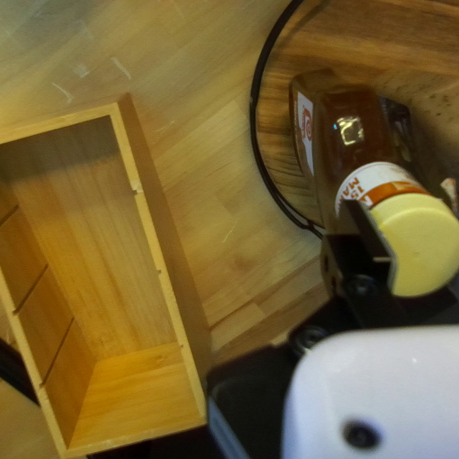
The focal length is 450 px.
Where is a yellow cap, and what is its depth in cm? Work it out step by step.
Position in the image: (419, 225)
Edges: (410, 193), (435, 290)
Apparent size = sqrt((435 - 410)^2 + (290 - 193)^2) = 100 px
Real size ≈ 3.5 cm
Depth = focal length * real size / apparent size = 450 * 3.5 / 100 = 15.8 cm
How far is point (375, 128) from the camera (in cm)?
20.2
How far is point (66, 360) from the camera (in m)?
0.398
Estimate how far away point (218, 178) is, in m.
0.398
